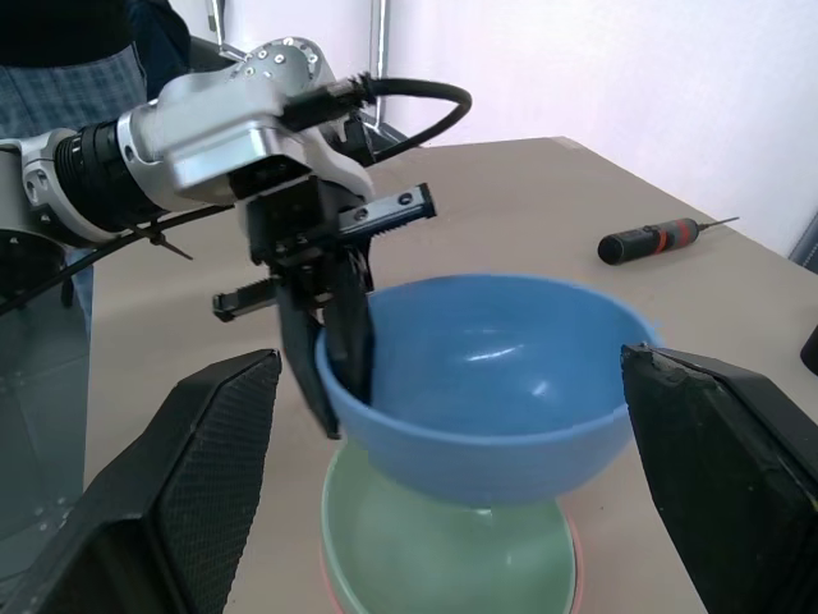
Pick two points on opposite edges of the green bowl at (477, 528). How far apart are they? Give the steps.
Physical size: about 13.5 cm
Opposite edges: (322, 528), (569, 528)
Size in the image = 569 - 322 = 247 px
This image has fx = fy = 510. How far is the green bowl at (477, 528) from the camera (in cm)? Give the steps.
Depth = focal length * physical size / size in the image = 510 * 13.5 / 247 = 27.9 cm
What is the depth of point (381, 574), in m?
0.27
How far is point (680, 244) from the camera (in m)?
0.61
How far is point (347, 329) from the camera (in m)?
0.21
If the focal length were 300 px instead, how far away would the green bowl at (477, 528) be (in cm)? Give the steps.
Depth = focal length * physical size / size in the image = 300 * 13.5 / 247 = 16.4 cm
